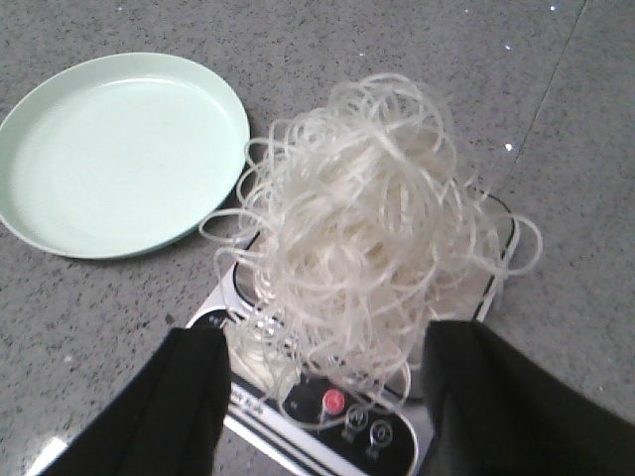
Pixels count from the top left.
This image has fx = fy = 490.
depth at point <476, 15>: 469 mm
point <283, 102> depth value: 406 mm
point <288, 77> range from camera: 421 mm
